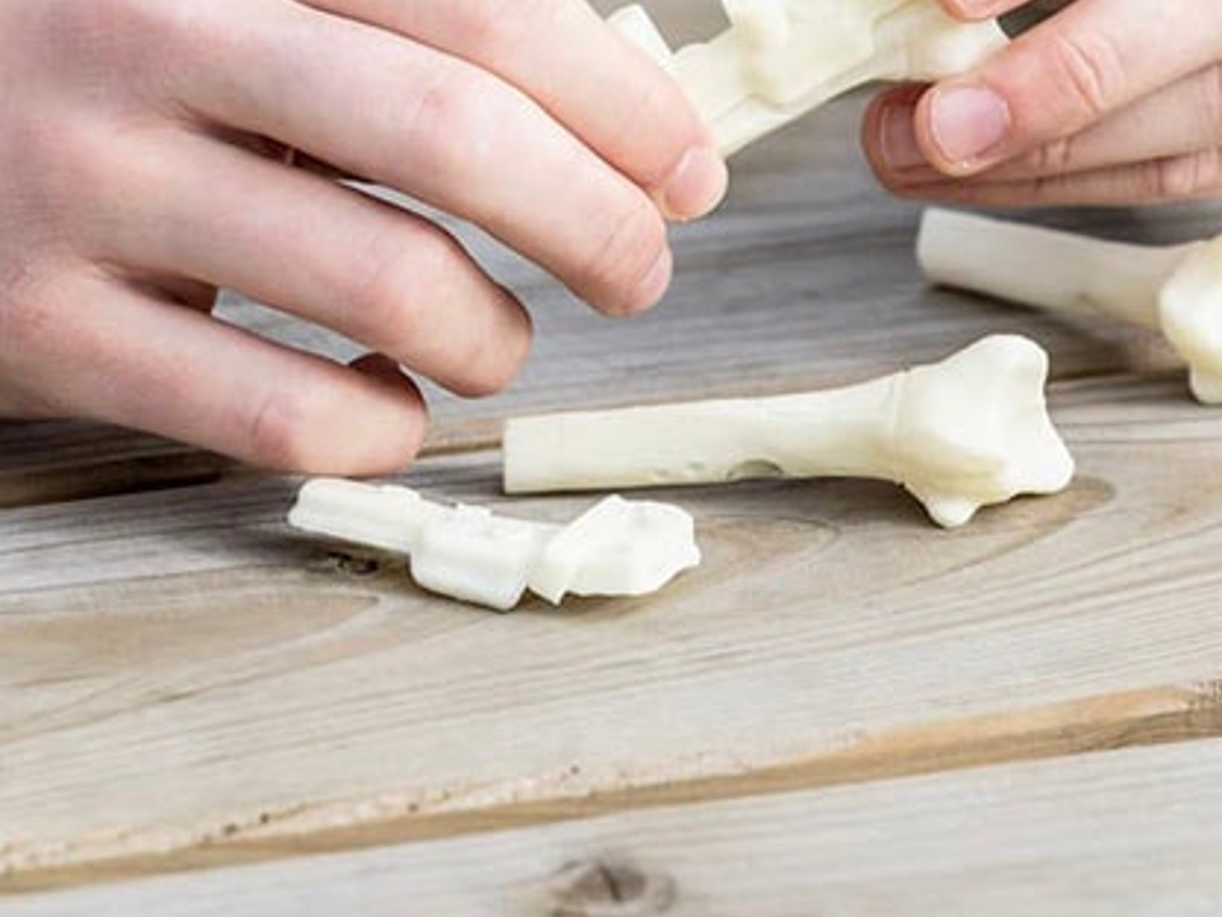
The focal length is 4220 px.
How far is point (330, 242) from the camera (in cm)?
58.8
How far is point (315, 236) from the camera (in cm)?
58.8
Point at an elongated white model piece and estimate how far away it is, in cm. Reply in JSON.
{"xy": [823, 436], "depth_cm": 60.4}
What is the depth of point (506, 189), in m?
0.583
